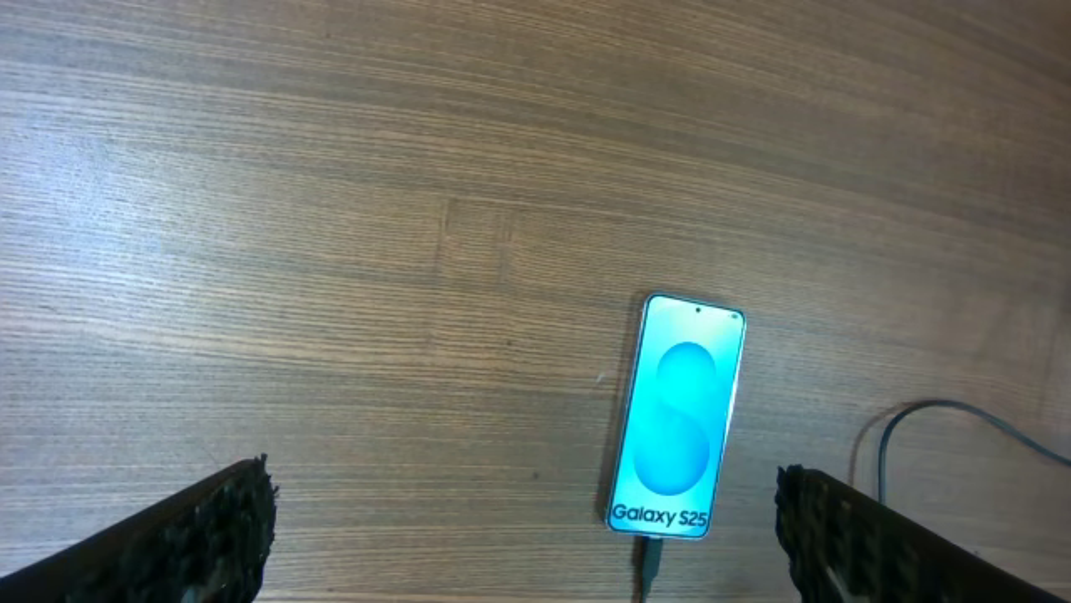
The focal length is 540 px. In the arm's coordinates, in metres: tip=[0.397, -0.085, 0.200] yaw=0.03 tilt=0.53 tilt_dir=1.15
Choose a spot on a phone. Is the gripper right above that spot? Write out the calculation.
Phone: pixel (690, 345)
Going straight down, the gripper lands at: (439, 367)
Gap right in the image ~ 0.151 m
Gap up in the image ~ 0.011 m
Image right, in the arm's axes = (cos(yaw), sin(yaw)) = (cos(0.03), sin(0.03)) = (1.000, 0.030)
Image up, in the arm's axes = (-sin(yaw), cos(yaw)) = (-0.030, 1.000)
Move = gap right * image right + gap up * image up = 0.151 * (1.000, 0.030) + 0.011 * (-0.030, 1.000) = (0.151, 0.016) m
Goal = tip + move = (0.397, -0.085) + (0.151, 0.016) = (0.548, -0.069) m
Length of the move = sqrt(0.151**2 + 0.016**2) = 0.152 m
Lined up (within 0.02 m)? 0.152 >= 0.02, so no
